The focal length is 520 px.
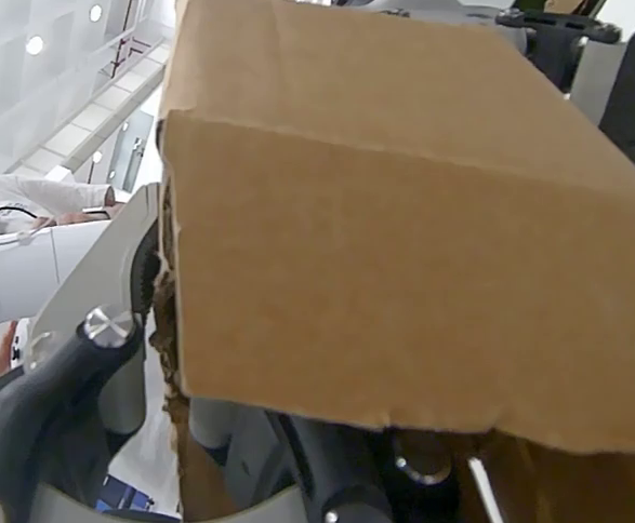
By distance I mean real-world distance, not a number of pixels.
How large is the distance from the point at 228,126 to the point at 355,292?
0.029 metres

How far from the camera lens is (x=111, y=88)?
19.830 ft

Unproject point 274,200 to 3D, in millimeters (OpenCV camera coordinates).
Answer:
(-6, -9, 70)

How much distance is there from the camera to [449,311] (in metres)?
0.073

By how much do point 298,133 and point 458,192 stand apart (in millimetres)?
25

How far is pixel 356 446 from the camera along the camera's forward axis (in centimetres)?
7.3

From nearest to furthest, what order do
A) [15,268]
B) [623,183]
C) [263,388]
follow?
[263,388] < [623,183] < [15,268]

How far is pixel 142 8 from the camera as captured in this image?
608.5 centimetres

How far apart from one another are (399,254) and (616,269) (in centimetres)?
3.0

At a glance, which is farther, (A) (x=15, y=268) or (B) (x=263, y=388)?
(A) (x=15, y=268)

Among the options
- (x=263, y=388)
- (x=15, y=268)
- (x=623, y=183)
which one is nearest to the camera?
(x=263, y=388)

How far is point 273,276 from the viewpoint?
0.068 metres

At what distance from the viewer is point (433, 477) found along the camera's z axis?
0.074 metres

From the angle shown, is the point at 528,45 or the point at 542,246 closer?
the point at 542,246

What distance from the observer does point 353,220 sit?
0.239 feet

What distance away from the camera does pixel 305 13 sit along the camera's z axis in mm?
116

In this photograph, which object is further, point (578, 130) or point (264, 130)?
point (578, 130)

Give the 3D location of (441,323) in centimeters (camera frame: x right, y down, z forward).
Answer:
(1.5, 0.7, 7.2)

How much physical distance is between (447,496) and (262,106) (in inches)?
2.34

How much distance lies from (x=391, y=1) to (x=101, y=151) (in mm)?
6358

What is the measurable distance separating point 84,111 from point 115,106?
38.9cm

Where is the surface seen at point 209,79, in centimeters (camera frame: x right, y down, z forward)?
(-1.8, -3.1, 8.3)

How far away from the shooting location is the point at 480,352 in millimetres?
72
